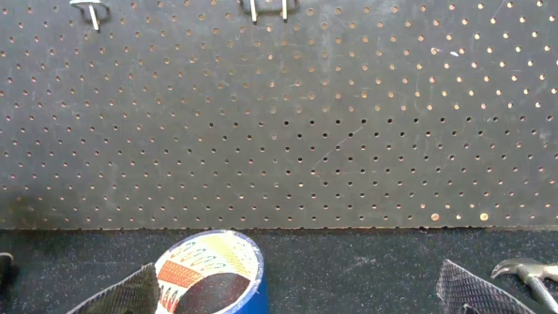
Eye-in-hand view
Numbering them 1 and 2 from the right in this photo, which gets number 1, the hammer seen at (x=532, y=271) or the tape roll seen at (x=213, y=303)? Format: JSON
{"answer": "the hammer"}
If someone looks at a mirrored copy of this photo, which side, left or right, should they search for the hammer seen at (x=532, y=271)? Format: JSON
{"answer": "left"}
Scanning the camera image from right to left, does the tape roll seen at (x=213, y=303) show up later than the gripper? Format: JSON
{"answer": "yes"}
